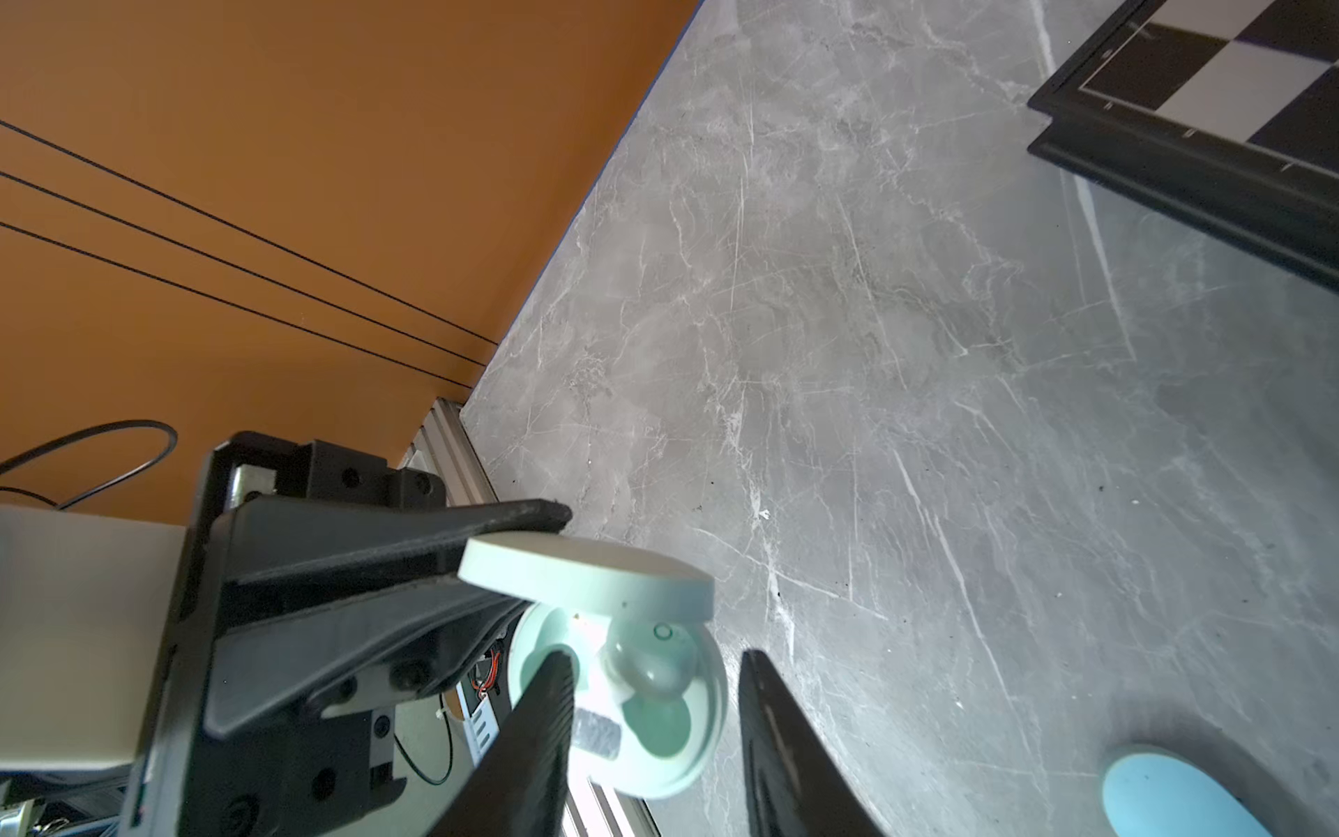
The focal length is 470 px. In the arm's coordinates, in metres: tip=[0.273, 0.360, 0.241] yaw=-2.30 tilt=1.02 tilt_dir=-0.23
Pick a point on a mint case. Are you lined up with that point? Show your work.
Mint case: at (653, 726)
Going straight down, the gripper lands at: (687, 666)
Error right in the image ≈ -0.009 m
Error up in the image ≈ -0.012 m
Image right, in the arm's axes = (cos(yaw), sin(yaw)) = (cos(-2.30), sin(-2.30)) = (-0.666, -0.746)
Image up, in the arm's axes = (-sin(yaw), cos(yaw)) = (0.746, -0.666)
Move = error right × image right + error up × image up = -0.009 × (-0.666, -0.746) + (-0.012) × (0.746, -0.666) = (-0.003, 0.015) m
Target = tip + move = (0.273, 0.360) + (-0.003, 0.015) = (0.270, 0.375) m
Distance to move = √((-0.003)² + 0.015²) = 0.015 m
Lined up (within 0.02 m)? 0.015 < 0.02, so yes
